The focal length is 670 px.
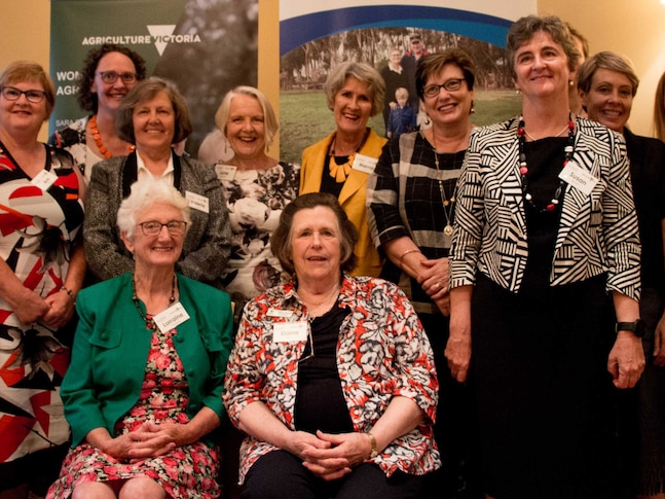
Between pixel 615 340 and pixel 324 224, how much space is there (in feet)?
3.43

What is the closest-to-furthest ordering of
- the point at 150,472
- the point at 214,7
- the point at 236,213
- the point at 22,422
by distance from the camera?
the point at 150,472 < the point at 22,422 < the point at 236,213 < the point at 214,7

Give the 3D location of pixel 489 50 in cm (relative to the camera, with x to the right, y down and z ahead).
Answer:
(96, -122, 412)

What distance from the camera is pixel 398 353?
2.32m

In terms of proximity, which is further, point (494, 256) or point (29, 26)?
point (29, 26)

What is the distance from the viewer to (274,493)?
199cm

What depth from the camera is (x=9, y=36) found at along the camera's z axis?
4.20 meters

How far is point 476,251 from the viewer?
229cm

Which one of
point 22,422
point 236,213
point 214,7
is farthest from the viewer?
point 214,7

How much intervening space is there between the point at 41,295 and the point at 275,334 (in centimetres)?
101

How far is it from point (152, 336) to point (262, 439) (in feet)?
1.81

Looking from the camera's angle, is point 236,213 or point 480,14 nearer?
point 236,213

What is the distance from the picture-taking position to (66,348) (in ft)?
8.80

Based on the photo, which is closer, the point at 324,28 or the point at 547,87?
the point at 547,87

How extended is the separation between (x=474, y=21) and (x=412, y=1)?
0.40 m

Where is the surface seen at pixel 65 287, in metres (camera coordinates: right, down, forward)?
(-1.08, 0.15, 2.67)

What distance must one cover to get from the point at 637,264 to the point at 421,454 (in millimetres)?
901

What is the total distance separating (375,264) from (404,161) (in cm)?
47

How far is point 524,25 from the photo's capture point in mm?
2212

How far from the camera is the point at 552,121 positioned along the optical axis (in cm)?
220

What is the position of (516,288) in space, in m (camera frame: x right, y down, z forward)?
(0.58, 0.12, 2.12)

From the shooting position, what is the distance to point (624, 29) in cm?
422

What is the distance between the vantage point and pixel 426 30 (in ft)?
13.5
